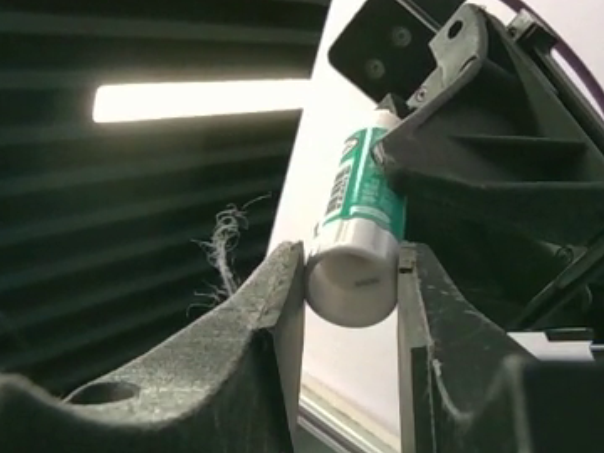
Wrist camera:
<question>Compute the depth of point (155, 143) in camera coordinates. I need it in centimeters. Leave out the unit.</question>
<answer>254.9</answer>
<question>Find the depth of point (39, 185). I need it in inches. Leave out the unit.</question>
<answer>92.7</answer>
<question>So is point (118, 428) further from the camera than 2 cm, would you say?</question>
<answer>Yes.</answer>
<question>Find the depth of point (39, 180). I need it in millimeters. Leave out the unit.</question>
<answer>2347</answer>
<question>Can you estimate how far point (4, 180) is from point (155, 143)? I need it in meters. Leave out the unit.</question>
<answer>0.492</answer>
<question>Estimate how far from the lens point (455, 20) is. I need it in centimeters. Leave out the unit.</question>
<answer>26.6</answer>
